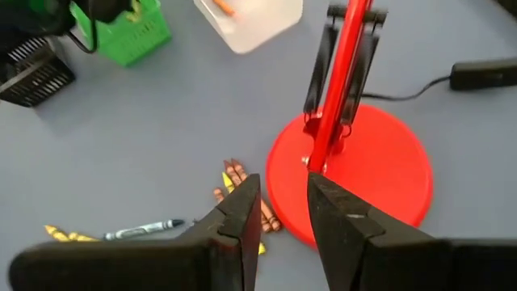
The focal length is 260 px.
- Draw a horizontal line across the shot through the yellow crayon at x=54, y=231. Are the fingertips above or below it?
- Above
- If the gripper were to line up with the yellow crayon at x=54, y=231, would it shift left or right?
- Left
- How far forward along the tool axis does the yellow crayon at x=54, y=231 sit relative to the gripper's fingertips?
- 0.150 meters
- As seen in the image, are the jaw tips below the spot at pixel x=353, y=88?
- Yes
